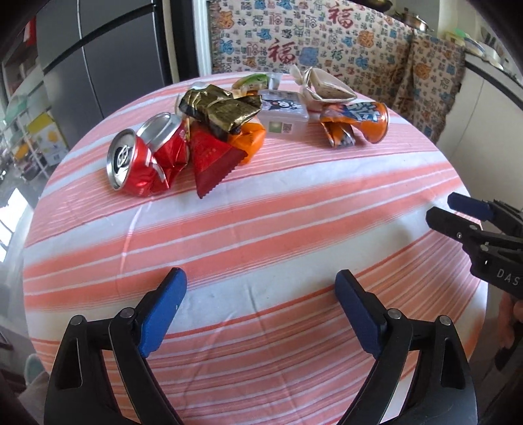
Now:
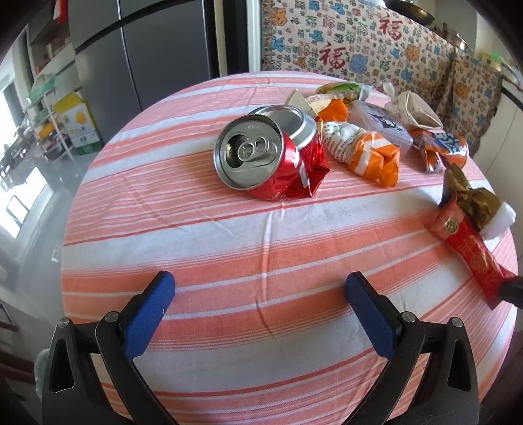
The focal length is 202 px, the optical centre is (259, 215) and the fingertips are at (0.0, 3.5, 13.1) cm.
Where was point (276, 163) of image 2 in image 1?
[130, 166]
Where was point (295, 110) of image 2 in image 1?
[168, 115]
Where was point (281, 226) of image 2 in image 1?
[144, 216]
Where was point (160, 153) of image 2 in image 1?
[88, 168]
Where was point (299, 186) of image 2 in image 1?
[159, 181]
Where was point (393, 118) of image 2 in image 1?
[297, 99]
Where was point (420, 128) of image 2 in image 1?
[328, 103]
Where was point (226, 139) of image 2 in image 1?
[114, 152]
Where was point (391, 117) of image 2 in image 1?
[293, 98]
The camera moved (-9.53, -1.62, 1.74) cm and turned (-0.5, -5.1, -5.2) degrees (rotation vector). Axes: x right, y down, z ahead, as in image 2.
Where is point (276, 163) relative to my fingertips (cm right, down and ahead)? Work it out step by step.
Same point in image 1: (130, 166)
Lens distortion: too large to triangulate
Depth ~ 12.1 cm
Right of the camera ~ 1.0 cm
Down from the camera ~ -3.3 cm
From the fingertips = (right, down, depth) - fingertips = (1.0, -3.3, 12.1) - (0.0, 3.5, 13.1) = (1.0, -6.8, -1.0) cm
Would closing now pinch that exact spot? no
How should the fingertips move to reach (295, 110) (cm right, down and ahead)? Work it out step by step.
Same point in image 1: (168, 115)
Lens distortion: too large to triangulate
Depth ~ 14.7 cm
Right of the camera ~ 2.9 cm
Down from the camera ~ -8.6 cm
From the fingertips = (right, down, depth) - fingertips = (2.9, -8.6, 14.7) - (0.0, 3.5, 13.1) = (2.9, -12.1, 1.6) cm
Would closing now pinch that exact spot? no
